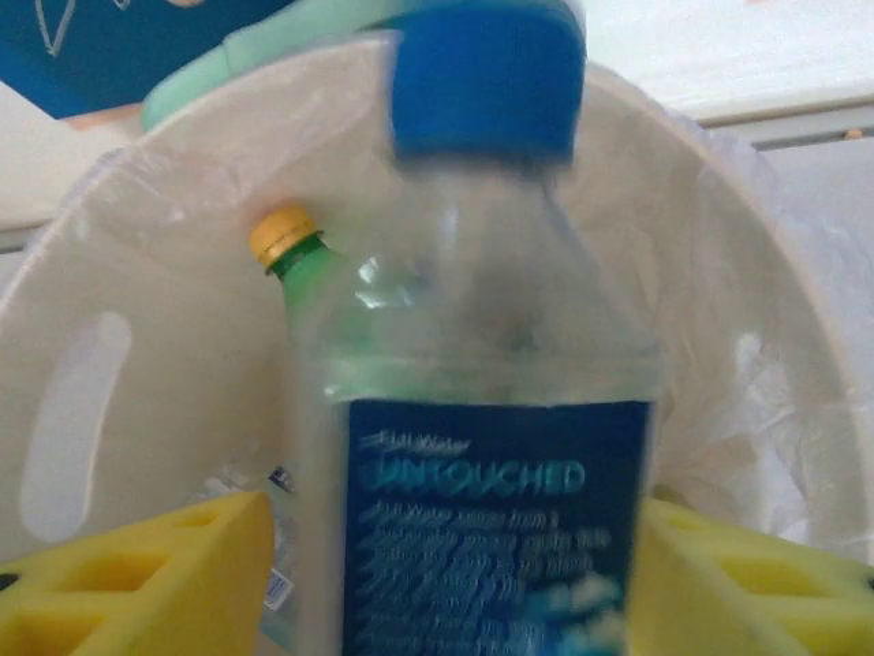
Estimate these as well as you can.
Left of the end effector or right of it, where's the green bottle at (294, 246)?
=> left
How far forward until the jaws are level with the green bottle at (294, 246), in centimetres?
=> 16.0 cm
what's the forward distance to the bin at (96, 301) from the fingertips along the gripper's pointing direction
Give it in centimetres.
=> 11.8 cm
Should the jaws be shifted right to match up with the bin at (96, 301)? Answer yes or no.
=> no
